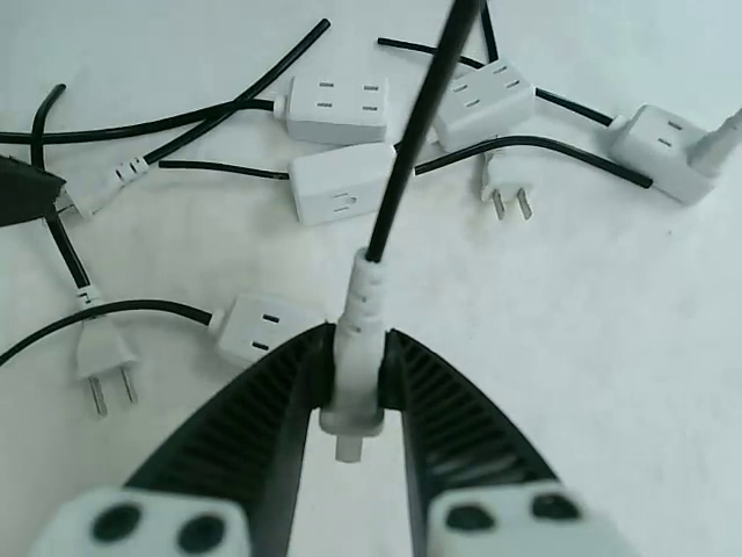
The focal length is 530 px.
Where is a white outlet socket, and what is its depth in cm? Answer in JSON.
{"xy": [266, 325], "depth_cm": 21.7}
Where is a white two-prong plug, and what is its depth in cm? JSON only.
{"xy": [354, 400], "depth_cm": 12.3}
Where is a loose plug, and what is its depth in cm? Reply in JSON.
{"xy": [508, 192], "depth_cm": 26.0}
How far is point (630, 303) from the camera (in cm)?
24.4
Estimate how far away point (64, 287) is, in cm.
24.2
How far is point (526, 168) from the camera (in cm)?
26.0
